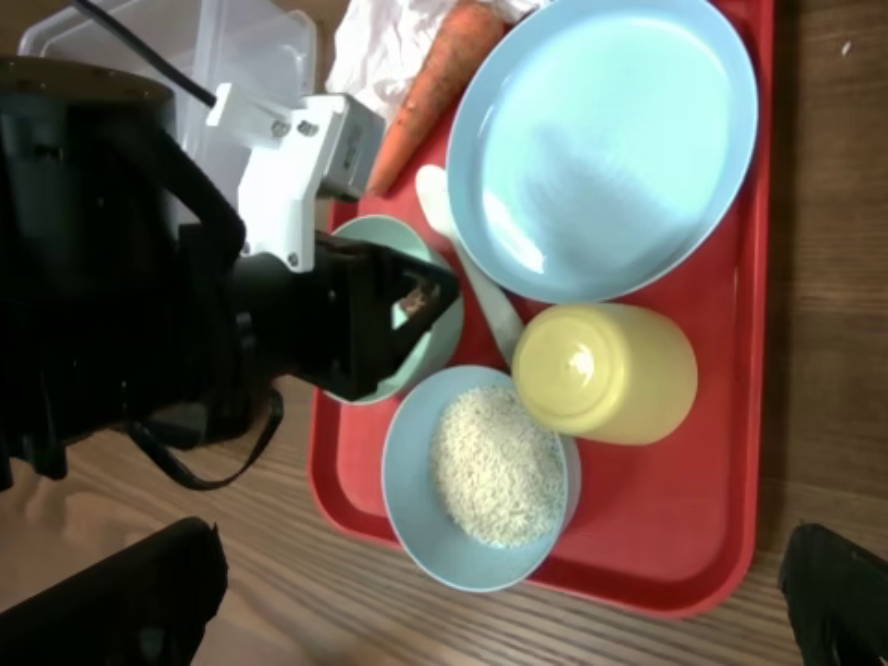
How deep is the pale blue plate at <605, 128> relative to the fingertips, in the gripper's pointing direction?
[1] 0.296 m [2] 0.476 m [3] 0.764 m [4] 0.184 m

1

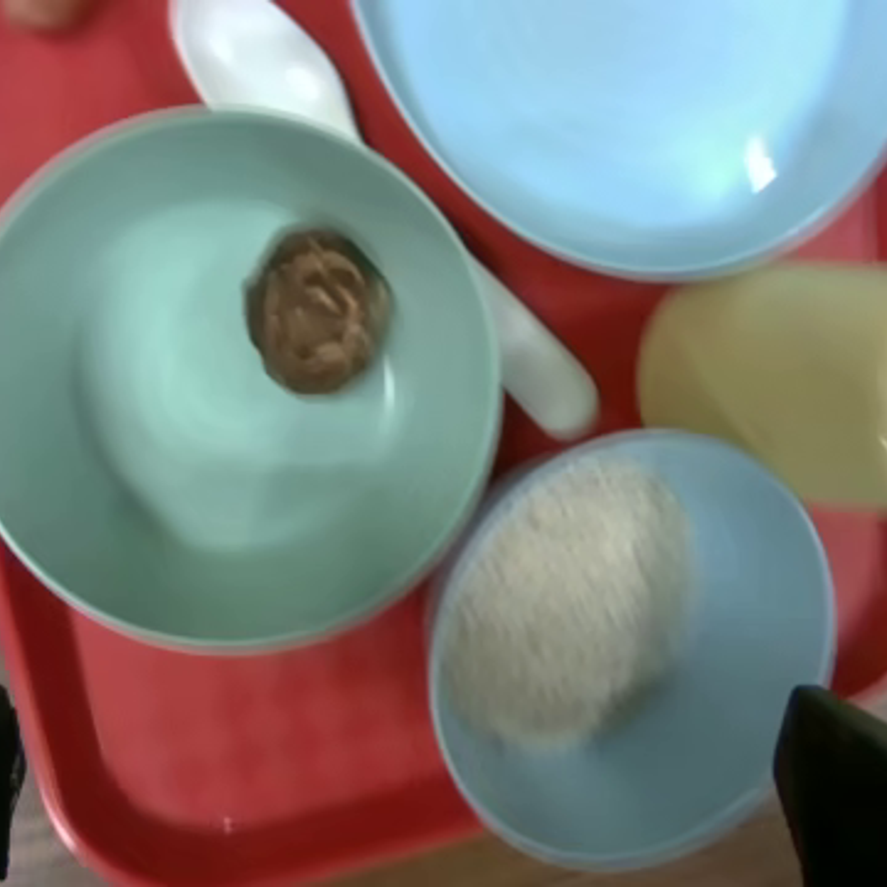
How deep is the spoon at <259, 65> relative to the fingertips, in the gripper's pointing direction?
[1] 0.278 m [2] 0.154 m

2

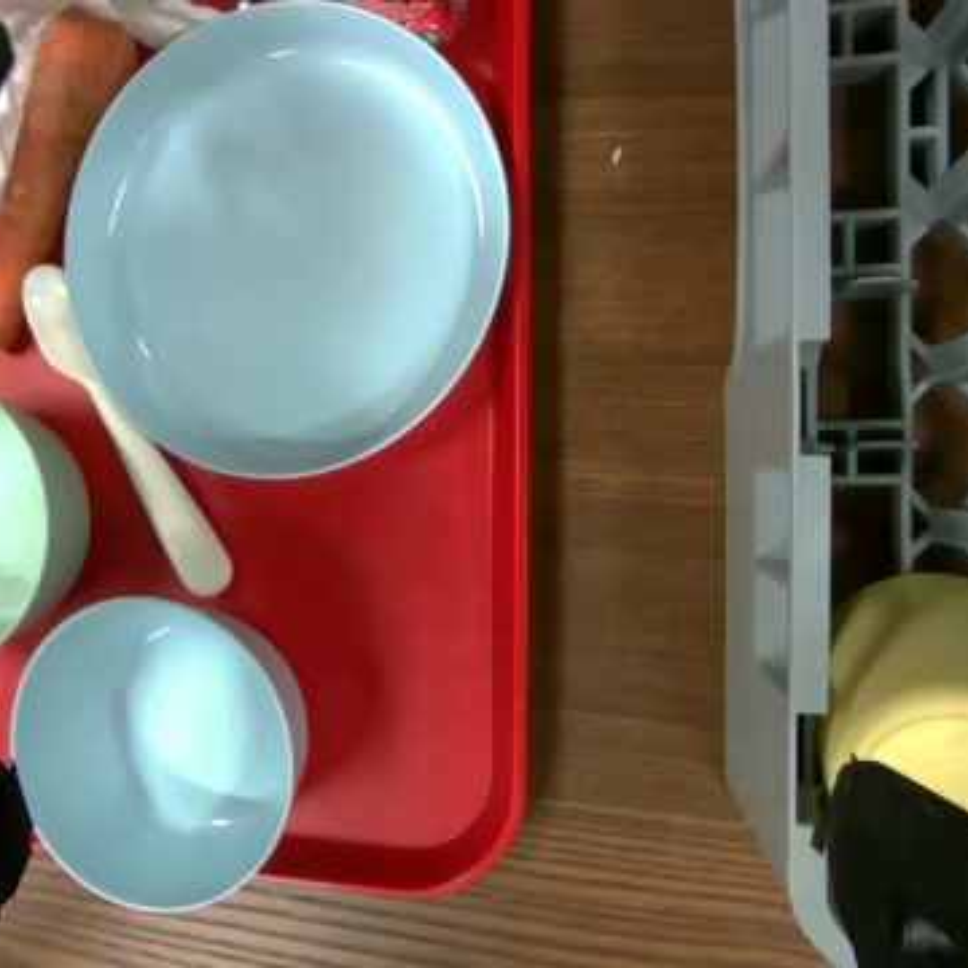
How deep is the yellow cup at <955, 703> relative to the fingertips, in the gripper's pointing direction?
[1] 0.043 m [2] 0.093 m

2

